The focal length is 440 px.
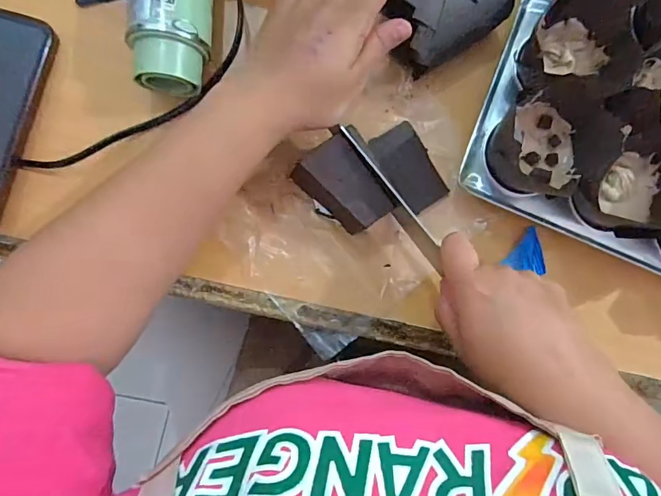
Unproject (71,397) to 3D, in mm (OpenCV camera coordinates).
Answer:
(-135, 79, 251)

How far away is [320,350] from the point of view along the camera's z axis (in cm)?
33.9

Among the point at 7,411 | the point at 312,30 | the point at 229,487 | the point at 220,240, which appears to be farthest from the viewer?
the point at 220,240

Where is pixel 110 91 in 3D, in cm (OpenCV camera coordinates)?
(-16.5, -12.0, 36.0)

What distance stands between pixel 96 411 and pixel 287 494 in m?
0.129

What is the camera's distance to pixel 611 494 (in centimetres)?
18.5

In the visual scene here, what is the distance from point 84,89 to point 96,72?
0.016 metres

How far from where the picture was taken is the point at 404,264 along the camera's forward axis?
0.352 m

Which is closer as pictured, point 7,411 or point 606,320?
point 7,411

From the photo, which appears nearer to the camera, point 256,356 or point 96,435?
point 96,435

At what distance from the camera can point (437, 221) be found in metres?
0.351

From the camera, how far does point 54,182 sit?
346 mm

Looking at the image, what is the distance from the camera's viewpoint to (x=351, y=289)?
0.347 m

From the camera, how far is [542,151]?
12.59 inches

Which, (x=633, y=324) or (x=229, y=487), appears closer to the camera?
(x=229, y=487)

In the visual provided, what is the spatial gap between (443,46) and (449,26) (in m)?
0.014

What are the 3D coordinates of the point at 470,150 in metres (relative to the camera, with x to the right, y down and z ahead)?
(0.110, -0.076, 0.333)

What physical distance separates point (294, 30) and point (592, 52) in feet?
0.738

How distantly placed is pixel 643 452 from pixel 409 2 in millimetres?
321

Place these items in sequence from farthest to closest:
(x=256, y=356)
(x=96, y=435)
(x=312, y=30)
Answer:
(x=256, y=356) > (x=312, y=30) > (x=96, y=435)

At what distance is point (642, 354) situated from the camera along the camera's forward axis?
0.352 m

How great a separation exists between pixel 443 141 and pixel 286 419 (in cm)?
24.6

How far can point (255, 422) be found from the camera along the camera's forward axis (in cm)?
22.4
